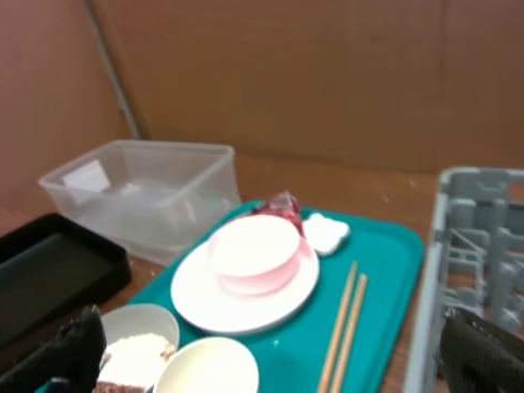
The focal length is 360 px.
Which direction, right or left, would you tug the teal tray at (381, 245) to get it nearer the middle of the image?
left
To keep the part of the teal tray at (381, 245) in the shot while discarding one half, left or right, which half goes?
left
